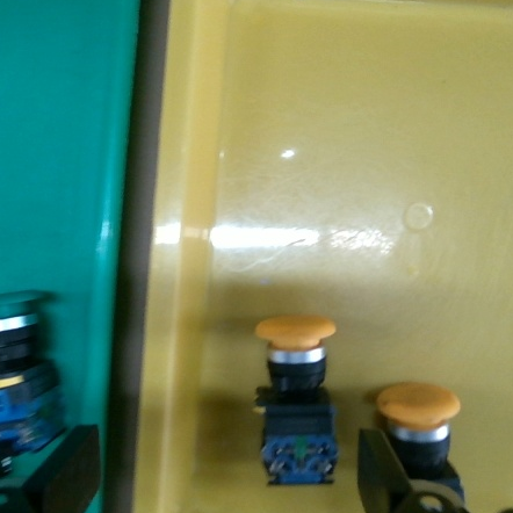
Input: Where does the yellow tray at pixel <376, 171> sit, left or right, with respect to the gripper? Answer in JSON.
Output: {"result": "right"}
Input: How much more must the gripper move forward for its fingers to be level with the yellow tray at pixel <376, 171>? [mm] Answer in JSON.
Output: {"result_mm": 86}
